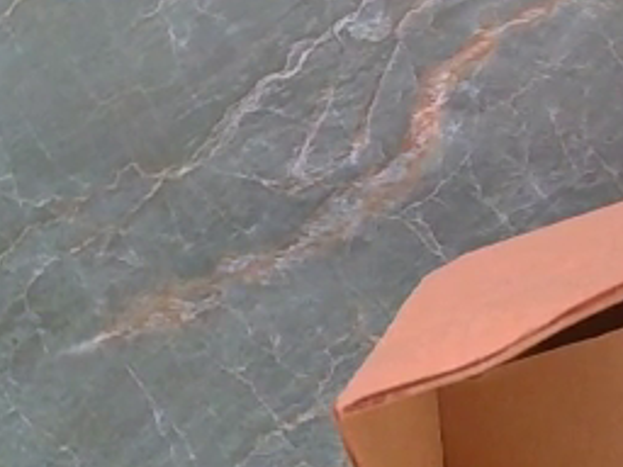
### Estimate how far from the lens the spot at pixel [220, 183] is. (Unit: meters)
Roughly 0.23 meters.

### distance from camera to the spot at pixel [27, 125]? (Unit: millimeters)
Roughly 251 millimeters.

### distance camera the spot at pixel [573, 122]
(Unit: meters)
Roughly 0.20 meters.

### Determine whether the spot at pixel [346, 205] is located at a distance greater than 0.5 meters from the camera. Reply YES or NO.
NO.

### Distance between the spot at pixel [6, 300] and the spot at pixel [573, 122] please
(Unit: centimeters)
Roughly 14 centimeters.

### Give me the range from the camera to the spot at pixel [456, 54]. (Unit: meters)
Roughly 0.21 meters.

